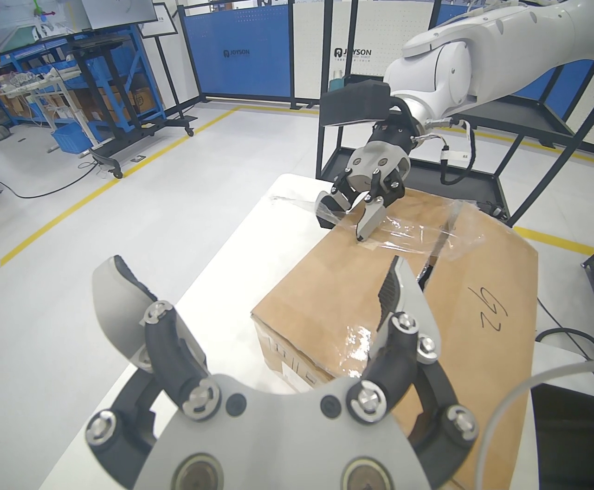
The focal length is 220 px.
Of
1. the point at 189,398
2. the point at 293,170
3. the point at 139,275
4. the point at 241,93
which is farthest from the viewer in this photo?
the point at 241,93

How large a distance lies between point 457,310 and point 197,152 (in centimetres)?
249.6

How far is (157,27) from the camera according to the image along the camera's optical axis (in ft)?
7.123

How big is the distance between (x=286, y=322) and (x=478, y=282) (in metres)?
0.206

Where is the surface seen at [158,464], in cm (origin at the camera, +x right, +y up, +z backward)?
(-2.9, -4.9, -4.7)

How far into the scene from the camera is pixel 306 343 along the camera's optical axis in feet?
0.640

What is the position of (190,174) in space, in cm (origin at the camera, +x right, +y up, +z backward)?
(-81.9, 66.1, -194.1)

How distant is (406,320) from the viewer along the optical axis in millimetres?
79

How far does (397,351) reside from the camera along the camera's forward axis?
7.1 centimetres

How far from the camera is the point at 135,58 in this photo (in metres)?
2.329

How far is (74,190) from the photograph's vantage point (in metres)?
1.866

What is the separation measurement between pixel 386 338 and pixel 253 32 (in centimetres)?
356.0

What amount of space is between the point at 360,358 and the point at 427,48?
1.180 ft

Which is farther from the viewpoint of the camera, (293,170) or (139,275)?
(293,170)

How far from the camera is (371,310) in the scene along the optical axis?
8.30 inches

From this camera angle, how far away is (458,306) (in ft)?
0.676

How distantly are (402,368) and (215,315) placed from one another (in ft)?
1.204

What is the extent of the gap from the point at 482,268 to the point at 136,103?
3.515 m

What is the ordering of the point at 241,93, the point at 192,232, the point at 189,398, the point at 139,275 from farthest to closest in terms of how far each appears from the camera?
the point at 241,93, the point at 192,232, the point at 139,275, the point at 189,398

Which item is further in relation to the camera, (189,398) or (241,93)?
(241,93)

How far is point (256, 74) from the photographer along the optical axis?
282.8 cm

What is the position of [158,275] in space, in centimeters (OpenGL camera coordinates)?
(-69.4, -14.5, -121.1)
